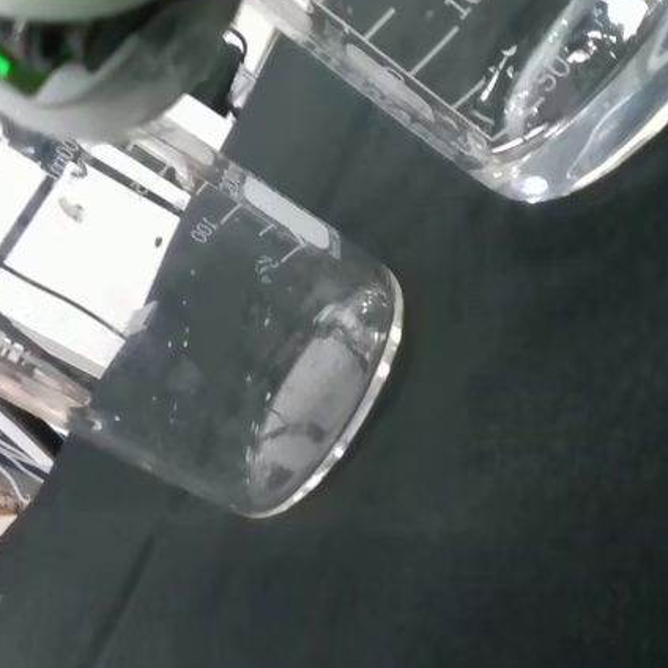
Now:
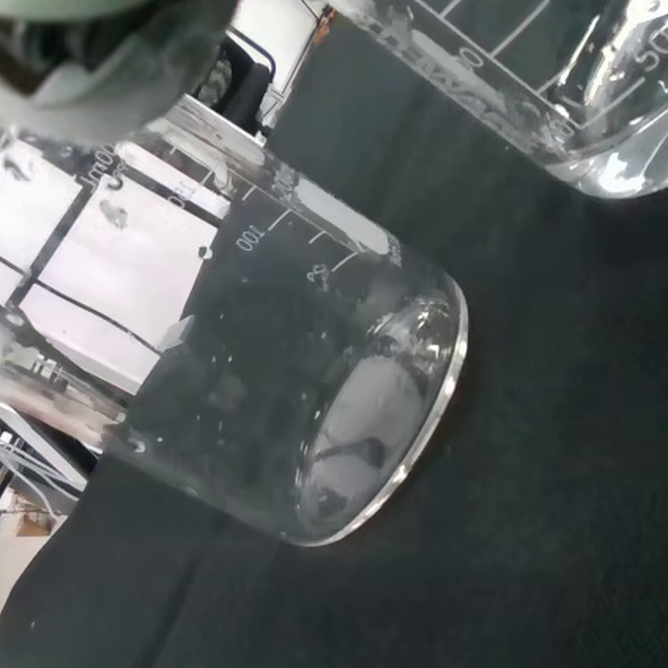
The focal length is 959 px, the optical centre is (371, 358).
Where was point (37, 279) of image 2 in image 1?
[3, 265]
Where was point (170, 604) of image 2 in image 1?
[130, 573]
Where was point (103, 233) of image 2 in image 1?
[62, 228]
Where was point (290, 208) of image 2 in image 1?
[240, 203]
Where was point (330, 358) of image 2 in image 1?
[278, 343]
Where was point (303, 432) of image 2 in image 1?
[253, 413]
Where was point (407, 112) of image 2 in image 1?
[362, 110]
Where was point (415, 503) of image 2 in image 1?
[349, 476]
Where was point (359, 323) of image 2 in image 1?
[306, 311]
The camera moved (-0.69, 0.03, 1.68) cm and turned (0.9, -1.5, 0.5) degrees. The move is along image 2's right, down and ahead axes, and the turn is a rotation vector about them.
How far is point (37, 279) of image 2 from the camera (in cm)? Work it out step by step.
Same point in image 1: (3, 265)
Lens distortion: small
Without the rotation = (3, 265) rotated by (-0.9, 1.5, -0.5) degrees = (31, 284)
Parallax in x = 31 − 37 = -6 px, too small to triangulate
Depth ≈ 15.7 cm
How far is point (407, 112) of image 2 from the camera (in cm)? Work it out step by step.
Same point in image 1: (362, 110)
Lens distortion: small
Without the rotation = (362, 110) rotated by (-0.9, 1.5, -0.5) degrees = (385, 126)
Parallax in x = 385 − 407 = -22 px
Pixels from centre = 385 − 371 = 14 px
Depth = (focal length × move right − pixels from centre × move ahead) / parallax = (959 × (-0.69) − 14 × 1.68) / (-22) = (-661.71 − 23.52) / (-22) = -685.23 / (-22) = 31.1 cm
